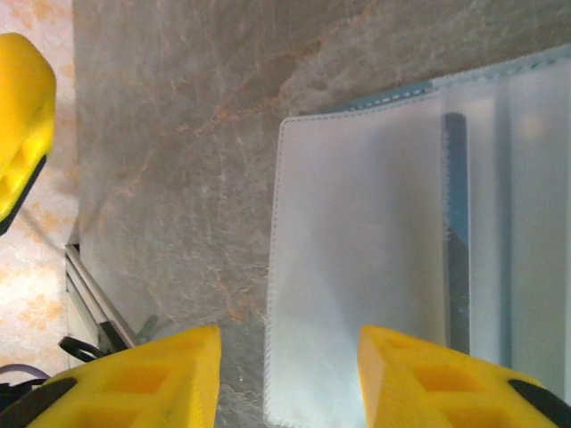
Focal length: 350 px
How much more depth does the surface at (x=226, y=175) have than the surface at (x=502, y=24)? Reply in plain English. 94 millimeters, approximately.
Distance between the surface at (x=458, y=67) and the surface at (x=230, y=304) please
Reply in plain English. 145 millimeters or so.
Under 38 millimeters from the camera, the surface at (x=101, y=366)? Return a boolean. False
